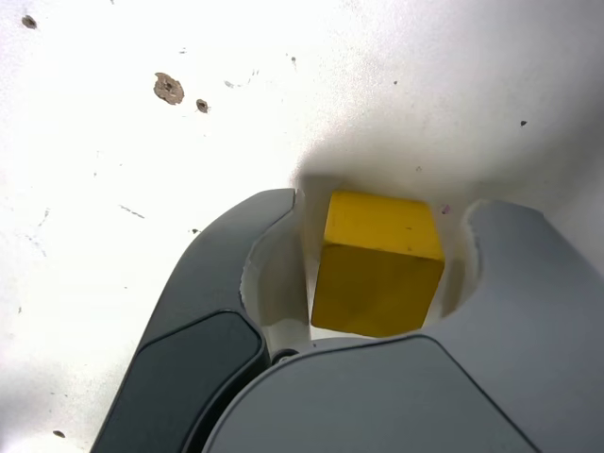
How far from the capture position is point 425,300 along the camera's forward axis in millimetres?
120

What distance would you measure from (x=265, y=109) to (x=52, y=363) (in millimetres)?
241

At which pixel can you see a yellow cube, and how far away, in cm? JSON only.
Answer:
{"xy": [377, 274], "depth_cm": 11.9}

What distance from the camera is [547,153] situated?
5.24 inches

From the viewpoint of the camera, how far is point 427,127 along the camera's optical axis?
0.135 meters

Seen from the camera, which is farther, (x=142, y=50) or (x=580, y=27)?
(x=142, y=50)

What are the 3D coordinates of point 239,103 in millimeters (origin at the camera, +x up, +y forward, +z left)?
(48, 141, 23)

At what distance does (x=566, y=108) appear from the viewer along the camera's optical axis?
4.90 inches

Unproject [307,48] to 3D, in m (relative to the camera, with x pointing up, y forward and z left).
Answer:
(0.062, 0.128, -0.003)

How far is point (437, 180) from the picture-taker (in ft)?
0.475

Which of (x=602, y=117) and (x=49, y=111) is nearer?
(x=602, y=117)

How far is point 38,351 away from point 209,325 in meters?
0.248

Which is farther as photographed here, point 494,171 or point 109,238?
point 109,238

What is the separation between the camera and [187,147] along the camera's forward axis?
0.154m

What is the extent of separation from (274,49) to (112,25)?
6.1cm

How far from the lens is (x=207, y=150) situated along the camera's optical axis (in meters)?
0.154

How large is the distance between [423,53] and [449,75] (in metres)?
0.012

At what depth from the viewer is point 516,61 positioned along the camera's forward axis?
12.0cm
